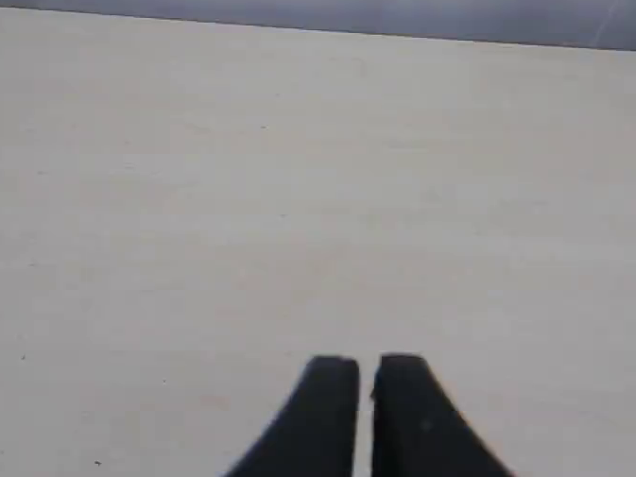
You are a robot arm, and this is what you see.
is the camera less than 9.7 inches away from the surface at (455, 198)
No
Which is further into the scene, the surface at (530, 178) or the surface at (43, 25)?
The surface at (43, 25)
depth from camera for the surface at (371, 102)
[inches]
23 inches
